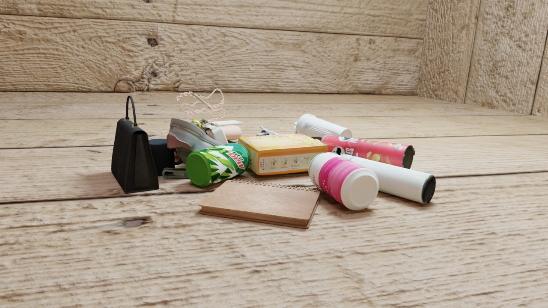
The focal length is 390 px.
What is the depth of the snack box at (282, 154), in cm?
103.4
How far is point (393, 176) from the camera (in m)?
0.871
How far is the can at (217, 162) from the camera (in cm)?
92.9
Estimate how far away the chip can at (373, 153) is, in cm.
100.1
